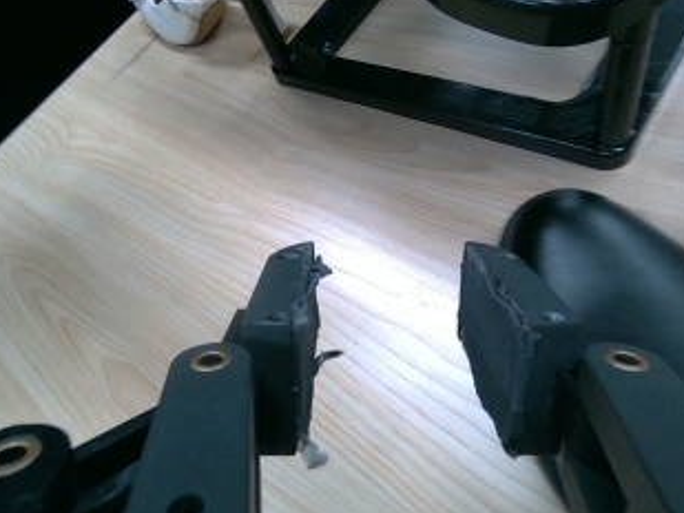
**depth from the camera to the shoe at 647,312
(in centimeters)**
16.2 cm

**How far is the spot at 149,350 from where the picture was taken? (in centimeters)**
30.1 cm

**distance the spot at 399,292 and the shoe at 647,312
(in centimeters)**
12.4 cm

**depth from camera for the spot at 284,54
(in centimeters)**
37.1 cm

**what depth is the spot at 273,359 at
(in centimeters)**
7.4 cm

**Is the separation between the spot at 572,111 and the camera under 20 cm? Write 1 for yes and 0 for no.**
0

